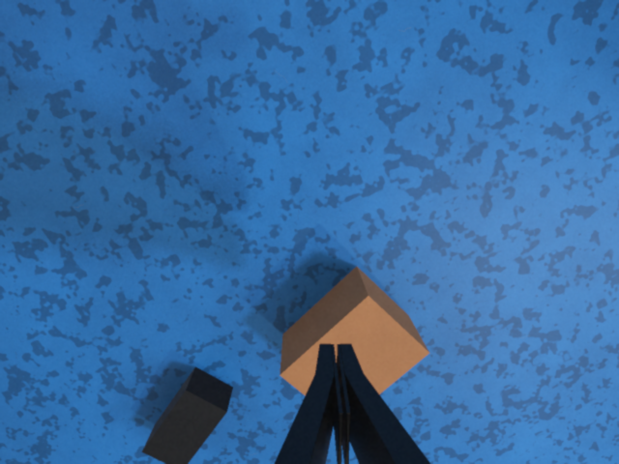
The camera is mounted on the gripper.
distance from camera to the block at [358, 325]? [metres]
Approx. 0.18 metres
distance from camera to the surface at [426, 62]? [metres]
Approx. 0.18 metres
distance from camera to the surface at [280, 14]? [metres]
Approx. 0.17 metres
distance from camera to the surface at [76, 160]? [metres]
Approx. 0.19 metres
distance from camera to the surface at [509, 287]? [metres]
Approx. 0.21 metres
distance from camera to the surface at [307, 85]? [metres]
Approx. 0.18 metres
